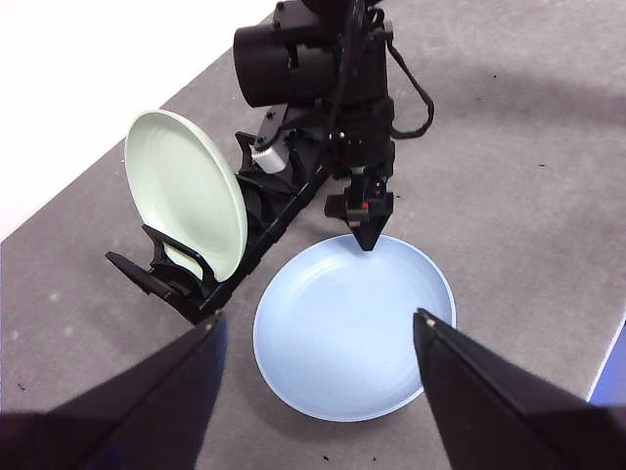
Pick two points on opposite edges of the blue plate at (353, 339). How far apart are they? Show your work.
Actual size ≈ 19.5 cm
Edges: (306, 414), (395, 238)
Apparent size = sqrt((395 - 306)^2 + (414 - 238)^2) = 197 px
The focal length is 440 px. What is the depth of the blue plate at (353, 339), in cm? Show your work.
Distance = focal length * actual size / apparent size = 440 * 19.5 / 197 = 43.6 cm
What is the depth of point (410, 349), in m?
0.419
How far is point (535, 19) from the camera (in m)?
0.678
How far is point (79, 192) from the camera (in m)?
0.726
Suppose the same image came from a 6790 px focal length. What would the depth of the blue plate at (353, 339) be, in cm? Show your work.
Distance = focal length * actual size / apparent size = 6790 * 19.5 / 197 = 672.1 cm
